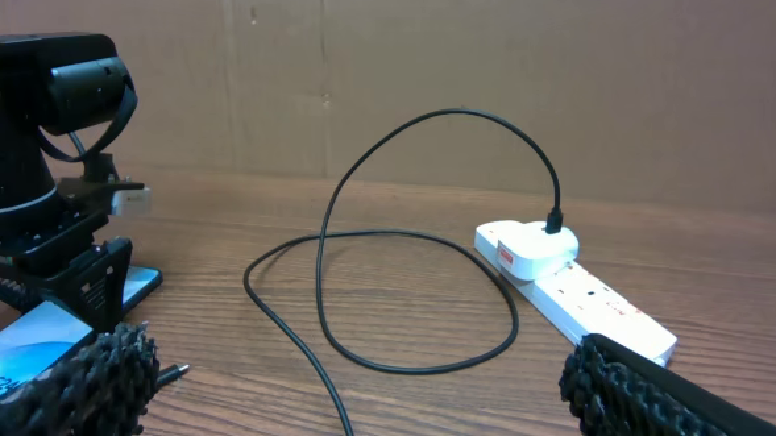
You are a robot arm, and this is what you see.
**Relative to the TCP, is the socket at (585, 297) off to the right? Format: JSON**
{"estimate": true}

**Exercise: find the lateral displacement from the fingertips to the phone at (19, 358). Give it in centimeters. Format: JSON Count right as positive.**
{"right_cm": -26.5}

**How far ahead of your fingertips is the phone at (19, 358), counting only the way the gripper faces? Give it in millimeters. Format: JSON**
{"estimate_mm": 165}

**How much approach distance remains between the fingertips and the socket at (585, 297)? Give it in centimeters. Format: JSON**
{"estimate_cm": 22.0}

